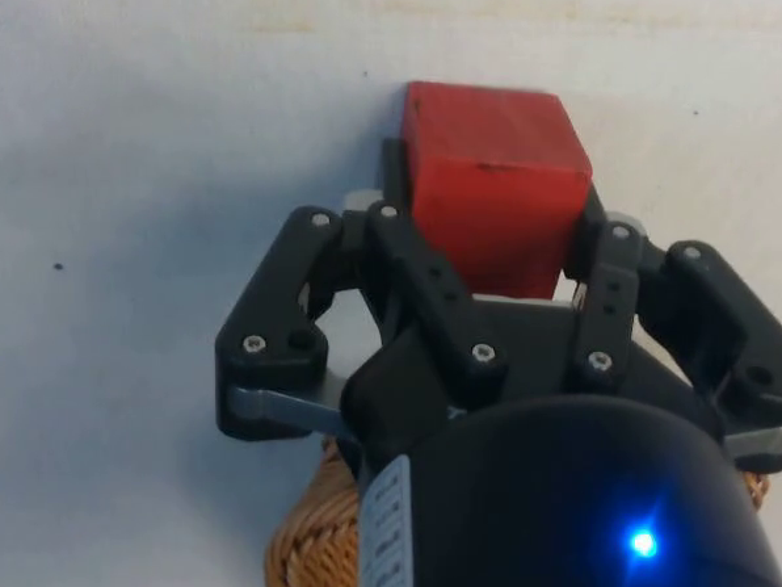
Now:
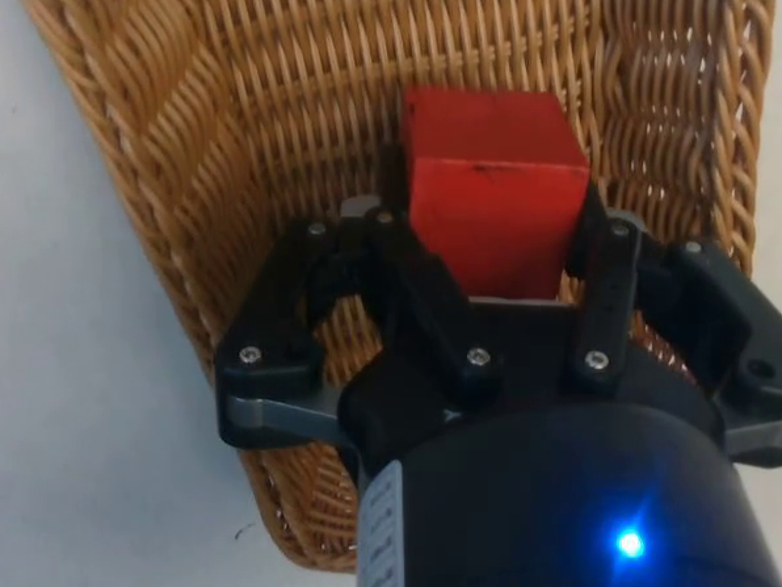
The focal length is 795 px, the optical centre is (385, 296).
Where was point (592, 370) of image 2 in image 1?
moved
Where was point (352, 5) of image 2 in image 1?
hidden
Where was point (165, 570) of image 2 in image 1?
out of view
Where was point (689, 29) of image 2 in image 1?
hidden
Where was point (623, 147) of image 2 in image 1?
hidden
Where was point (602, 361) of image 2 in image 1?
moved
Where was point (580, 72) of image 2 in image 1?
hidden
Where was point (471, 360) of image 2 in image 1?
moved
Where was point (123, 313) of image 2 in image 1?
out of view
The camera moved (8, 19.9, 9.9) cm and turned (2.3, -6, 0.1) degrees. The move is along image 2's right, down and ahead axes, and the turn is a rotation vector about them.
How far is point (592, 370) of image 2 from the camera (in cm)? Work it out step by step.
Same point in image 1: it moved, so can't triangulate
Depth ≈ 13.3 cm
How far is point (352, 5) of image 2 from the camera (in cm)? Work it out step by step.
Same point in image 1: hidden, so can't triangulate
Depth ≈ 25.5 cm
